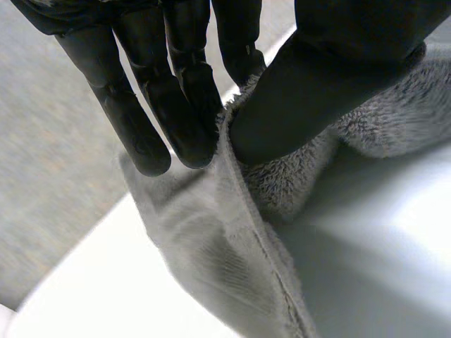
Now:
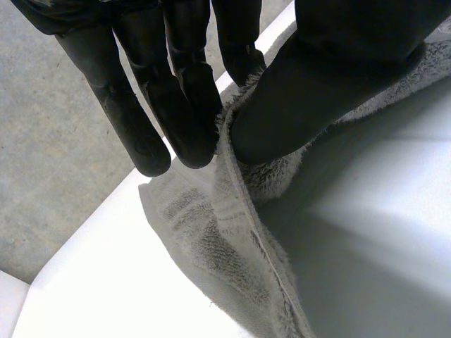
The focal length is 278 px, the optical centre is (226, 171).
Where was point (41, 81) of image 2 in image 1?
[41, 92]
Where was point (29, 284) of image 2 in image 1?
[15, 311]
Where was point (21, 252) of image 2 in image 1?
[9, 275]
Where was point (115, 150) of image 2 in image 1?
[116, 166]
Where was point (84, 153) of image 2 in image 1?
[83, 168]
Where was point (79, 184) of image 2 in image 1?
[76, 201]
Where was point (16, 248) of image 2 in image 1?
[4, 270]
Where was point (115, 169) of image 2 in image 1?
[115, 186]
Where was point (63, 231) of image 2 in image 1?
[57, 252]
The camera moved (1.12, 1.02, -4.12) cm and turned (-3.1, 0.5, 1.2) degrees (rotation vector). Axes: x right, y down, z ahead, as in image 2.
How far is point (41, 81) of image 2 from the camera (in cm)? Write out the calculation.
Match in image 1: (41, 92)
Lens distortion: small
Without the rotation = (41, 92) rotated by (3.1, -0.5, -1.2) degrees = (33, 79)
Parallax in x = 33 - 41 = -8 px, too small to triangulate
Depth by eye ≈ 55.8 cm
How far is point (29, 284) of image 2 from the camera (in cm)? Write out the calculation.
Match in image 1: (15, 311)
Lens distortion: small
Without the rotation = (15, 311) rotated by (3.1, -0.5, -1.2) degrees = (19, 298)
Parallax in y = 298 - 284 = 14 px
Pixels from centre = 298 - 171 = 127 px
Depth = (focal length * move down - pixels from centre * move ahead) / parallax = (278 * 1.02 - 127 * (-4.12)) / 14 = (283.56 - (-523.24)) / 14 = 806.8 / 14 = 57.6 cm
